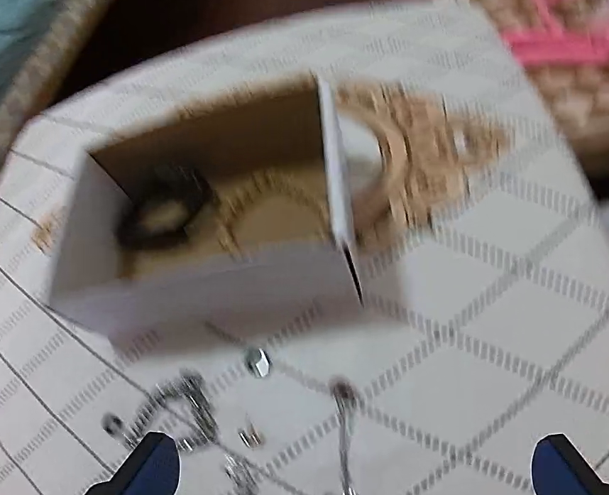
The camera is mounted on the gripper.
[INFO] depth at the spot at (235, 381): 24.7cm
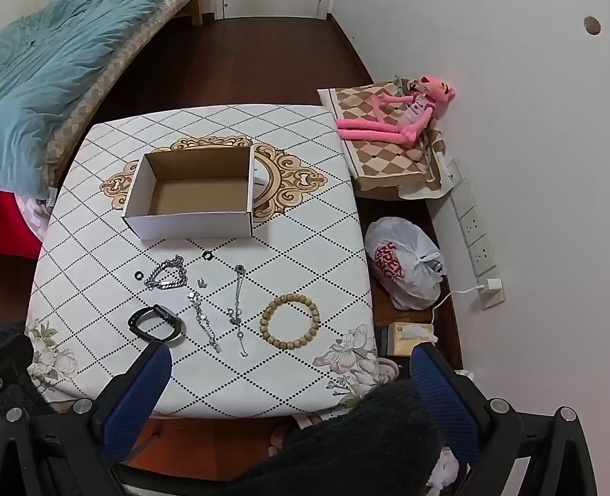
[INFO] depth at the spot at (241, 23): 174.1cm
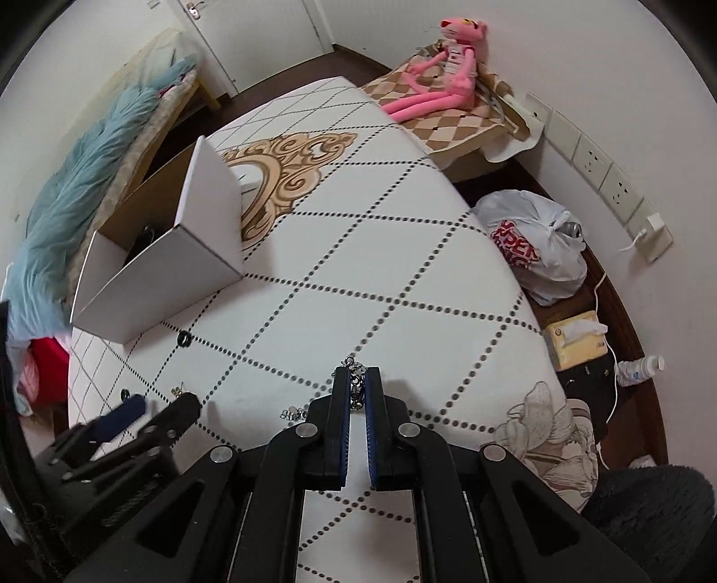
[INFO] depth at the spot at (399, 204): 18.1cm
